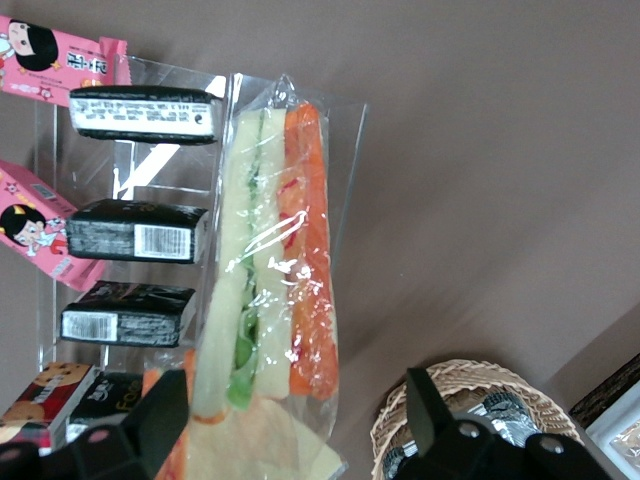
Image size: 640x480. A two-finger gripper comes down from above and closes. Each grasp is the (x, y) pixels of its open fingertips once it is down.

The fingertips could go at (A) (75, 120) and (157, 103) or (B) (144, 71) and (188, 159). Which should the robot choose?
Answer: B

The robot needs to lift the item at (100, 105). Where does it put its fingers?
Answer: [[160, 68], [164, 158]]

